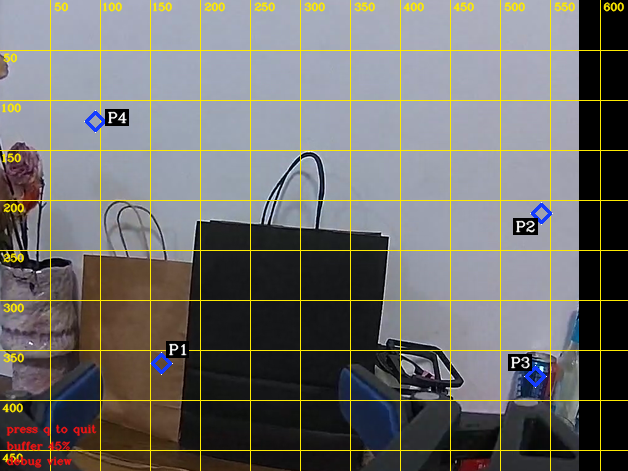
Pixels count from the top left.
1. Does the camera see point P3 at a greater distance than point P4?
No.
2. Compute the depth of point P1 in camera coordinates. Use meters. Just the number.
0.630
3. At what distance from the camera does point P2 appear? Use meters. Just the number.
0.628
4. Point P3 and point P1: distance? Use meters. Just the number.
0.558
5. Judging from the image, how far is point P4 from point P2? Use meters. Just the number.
0.735
